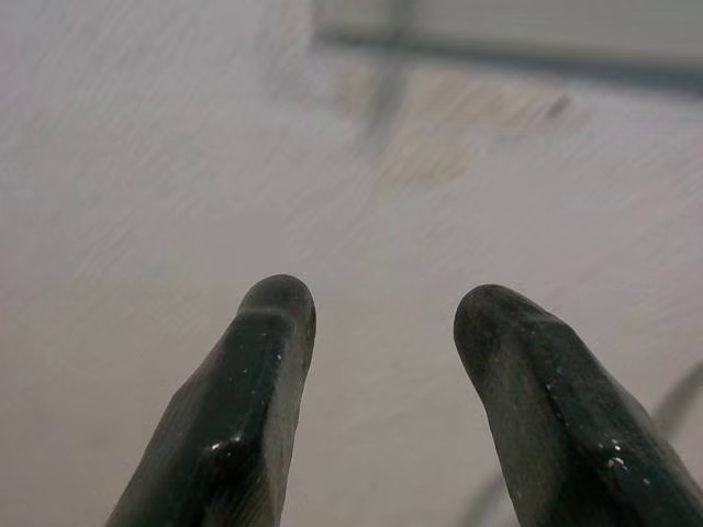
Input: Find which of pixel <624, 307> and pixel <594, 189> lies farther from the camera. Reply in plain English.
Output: Pixel <624, 307>, it's more distant.
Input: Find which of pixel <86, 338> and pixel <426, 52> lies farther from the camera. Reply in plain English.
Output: Pixel <86, 338>, it's more distant.
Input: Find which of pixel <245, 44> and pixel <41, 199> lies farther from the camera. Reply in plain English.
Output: Pixel <41, 199>, it's more distant.
